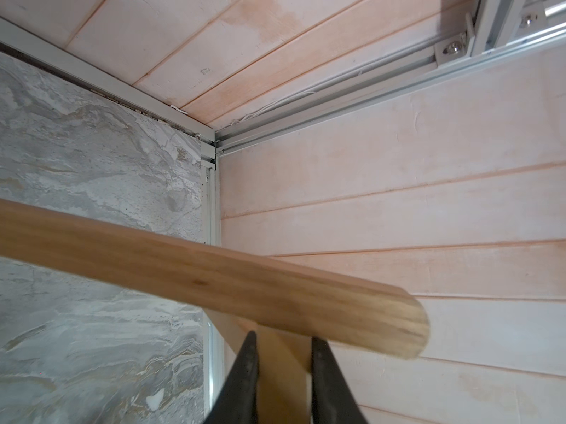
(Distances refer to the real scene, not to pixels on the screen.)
1. Distance, pixel <474, 300> to pixel <187, 390>?
Approximately 0.362 m.
2. Which of these is closer to the viewer: pixel <74, 187> or pixel <480, 256>?
Pixel <74, 187>.
3. How far does pixel <474, 300> lie from the point of view of this shot?
Approximately 0.268 m.
4. Pixel <438, 305> — depth?
Approximately 0.284 m.
5. which one closer to camera, pixel <82, 64> or pixel <187, 390>?
Pixel <82, 64>.
6. How far is pixel <357, 113> from me, looking through this camera?
Approximately 0.339 m.
7. In the actual world, pixel <357, 113> is how far from pixel <74, 187>?
Approximately 0.345 m.
